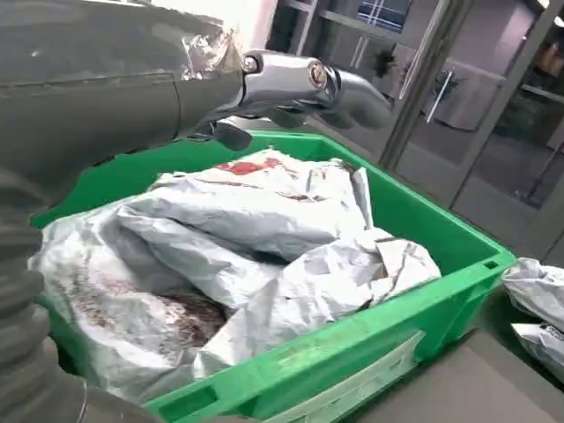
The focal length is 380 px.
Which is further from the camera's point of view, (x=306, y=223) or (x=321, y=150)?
(x=321, y=150)

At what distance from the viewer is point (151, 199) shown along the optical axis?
0.875 feet

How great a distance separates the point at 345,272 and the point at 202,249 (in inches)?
3.78

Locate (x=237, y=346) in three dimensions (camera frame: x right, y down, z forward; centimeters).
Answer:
(-2.4, 7.2, 20.2)

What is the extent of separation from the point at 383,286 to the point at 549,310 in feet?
0.843

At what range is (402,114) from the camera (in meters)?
2.617

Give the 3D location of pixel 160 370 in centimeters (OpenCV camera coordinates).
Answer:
(-6.7, 8.8, 21.1)

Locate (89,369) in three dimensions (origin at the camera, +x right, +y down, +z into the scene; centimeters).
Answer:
(-10.2, 8.4, 20.2)

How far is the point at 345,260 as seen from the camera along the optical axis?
21.9cm

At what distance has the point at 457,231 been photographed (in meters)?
0.342

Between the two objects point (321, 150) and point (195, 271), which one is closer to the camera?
point (195, 271)

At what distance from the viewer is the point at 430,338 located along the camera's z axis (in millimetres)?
290

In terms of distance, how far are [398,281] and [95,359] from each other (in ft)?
0.553

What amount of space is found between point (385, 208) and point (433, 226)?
0.056 metres

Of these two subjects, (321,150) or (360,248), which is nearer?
(360,248)

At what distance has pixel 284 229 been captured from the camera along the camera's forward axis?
261 mm

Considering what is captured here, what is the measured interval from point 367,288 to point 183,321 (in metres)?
0.115

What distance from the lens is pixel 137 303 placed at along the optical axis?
0.227 m

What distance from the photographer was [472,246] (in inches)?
13.02

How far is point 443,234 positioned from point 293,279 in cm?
20.4

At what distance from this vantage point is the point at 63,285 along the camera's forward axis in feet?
0.723
